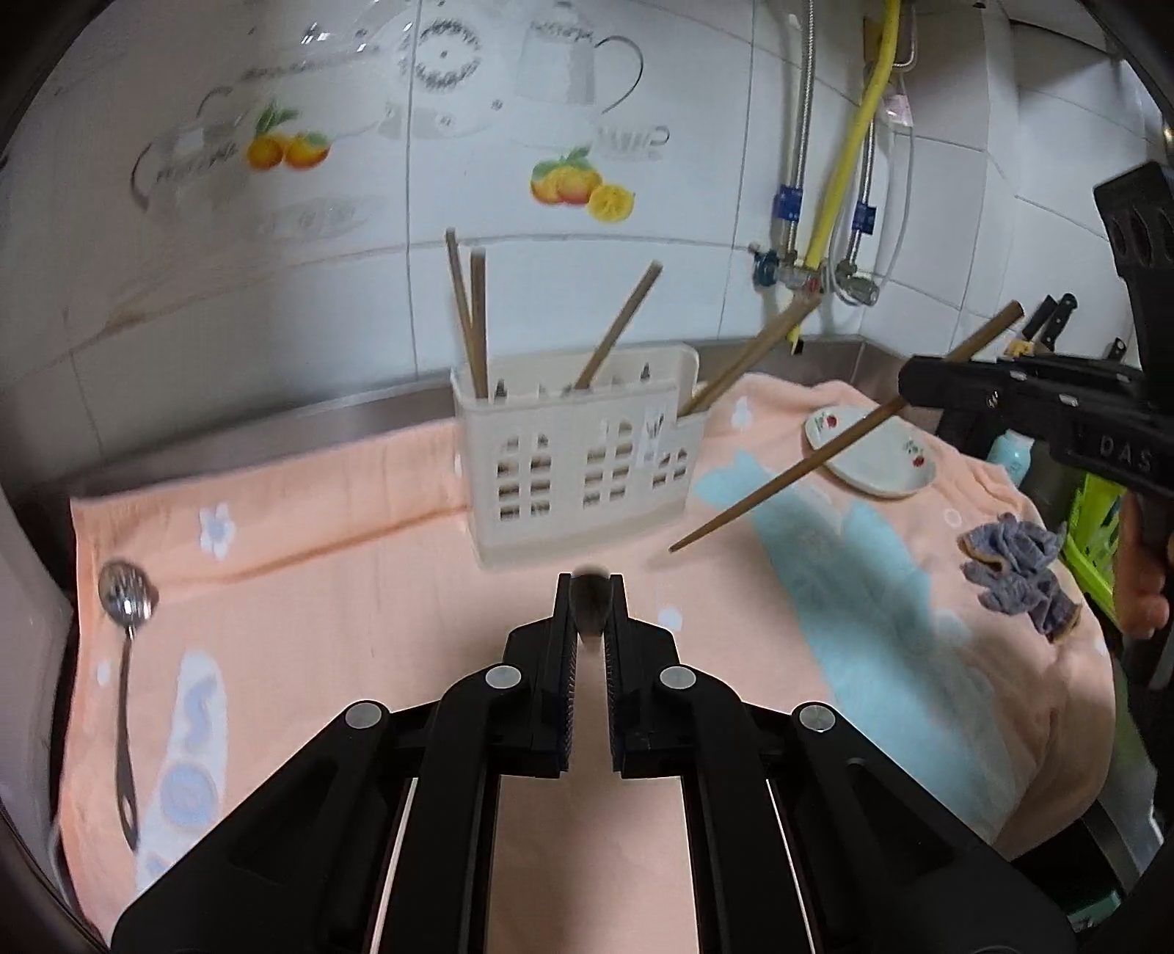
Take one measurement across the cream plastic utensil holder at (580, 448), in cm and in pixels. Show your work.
Actual size ≈ 15.3 cm
Edges: (569, 351), (599, 542)
Size in pixels = √((599 - 569)² + (542 - 351)²) = 193 px
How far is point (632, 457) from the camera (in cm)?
32.9
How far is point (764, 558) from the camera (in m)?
0.37
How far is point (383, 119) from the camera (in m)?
0.23
